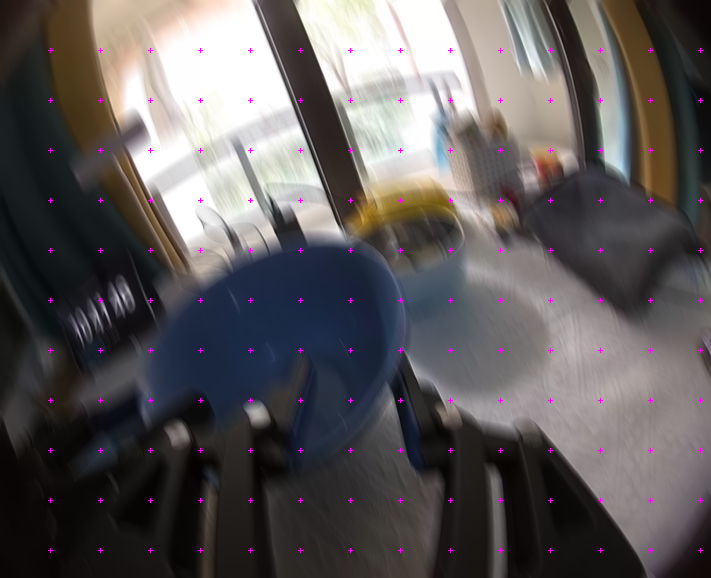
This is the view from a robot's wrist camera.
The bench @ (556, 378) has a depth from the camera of 5.9 inches.
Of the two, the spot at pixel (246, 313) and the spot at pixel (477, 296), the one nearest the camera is the spot at pixel (246, 313).
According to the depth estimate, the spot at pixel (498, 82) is 56.8 inches from the camera.
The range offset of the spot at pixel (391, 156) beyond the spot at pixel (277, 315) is 66.5 inches.
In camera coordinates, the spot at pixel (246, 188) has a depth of 70.3 inches.
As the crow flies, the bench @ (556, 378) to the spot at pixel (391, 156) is 81.2 inches.
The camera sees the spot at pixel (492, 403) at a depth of 6.2 inches.
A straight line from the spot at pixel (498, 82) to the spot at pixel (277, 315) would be 94.0 inches long.
